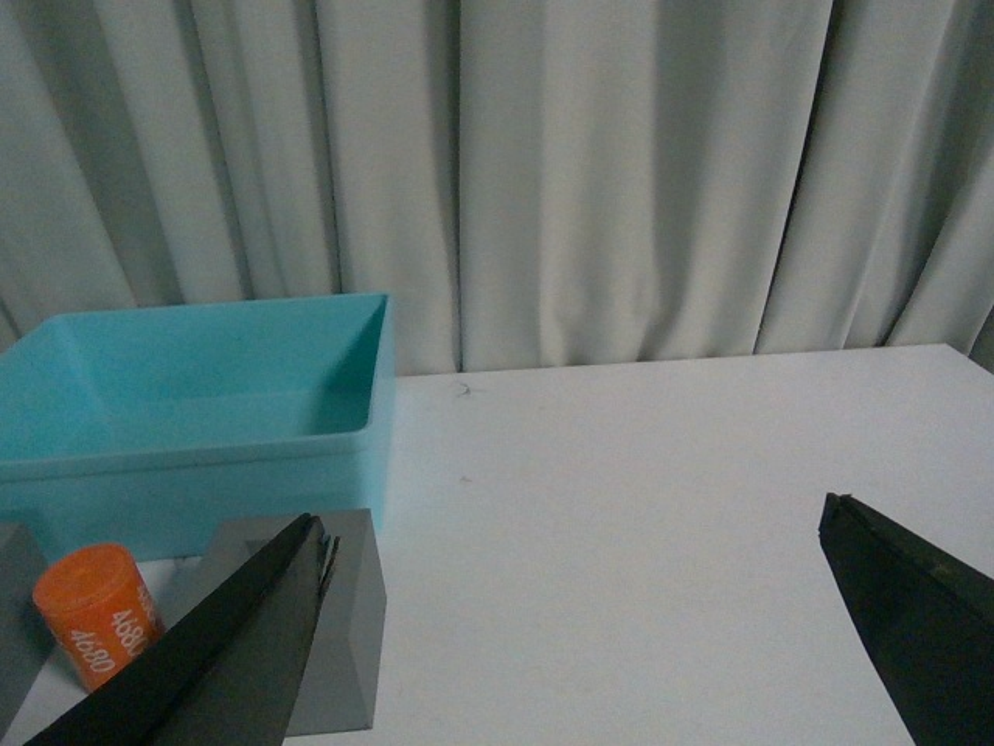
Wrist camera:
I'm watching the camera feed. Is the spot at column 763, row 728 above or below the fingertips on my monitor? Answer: In the image, the spot at column 763, row 728 is below the fingertips.
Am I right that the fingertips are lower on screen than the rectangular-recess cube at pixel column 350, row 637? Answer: No.
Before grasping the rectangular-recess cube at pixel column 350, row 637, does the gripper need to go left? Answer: yes
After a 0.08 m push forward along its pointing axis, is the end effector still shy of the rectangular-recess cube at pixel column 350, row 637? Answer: yes
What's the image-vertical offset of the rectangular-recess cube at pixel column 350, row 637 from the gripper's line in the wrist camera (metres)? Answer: Nudge it 0.187 m down.
